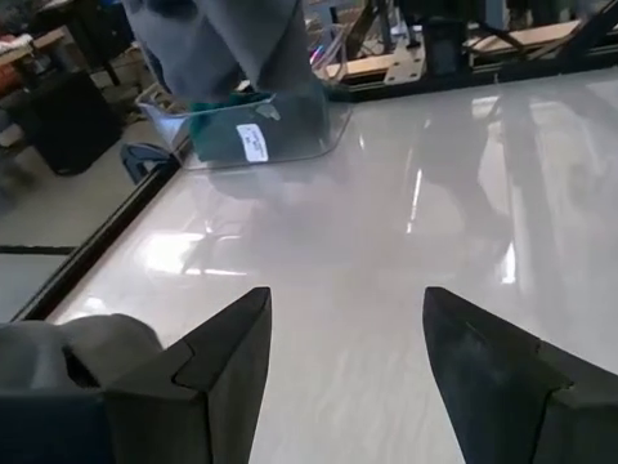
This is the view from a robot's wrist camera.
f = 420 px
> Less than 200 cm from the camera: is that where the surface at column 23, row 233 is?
no
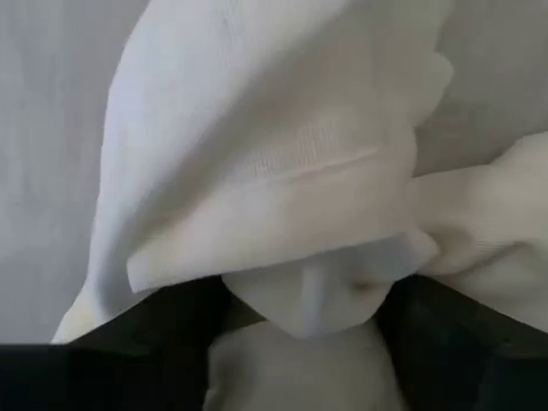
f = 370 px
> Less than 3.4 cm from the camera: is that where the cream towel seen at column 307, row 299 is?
no
